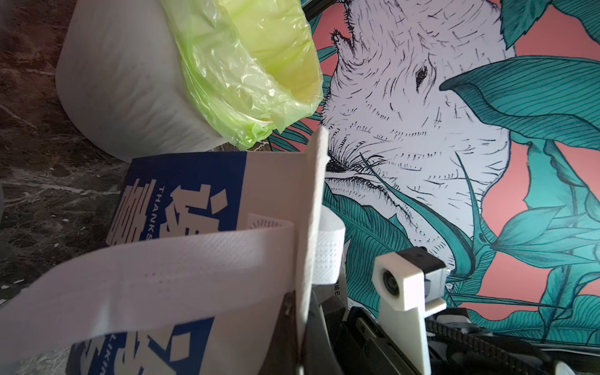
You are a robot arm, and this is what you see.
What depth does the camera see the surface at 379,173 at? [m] 0.64 m.
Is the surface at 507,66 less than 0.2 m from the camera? No.
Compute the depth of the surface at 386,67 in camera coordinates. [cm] 60 cm.
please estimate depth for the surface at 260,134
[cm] 28 cm.
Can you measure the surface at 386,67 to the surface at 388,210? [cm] 39 cm.
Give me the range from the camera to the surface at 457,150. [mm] 539 mm.
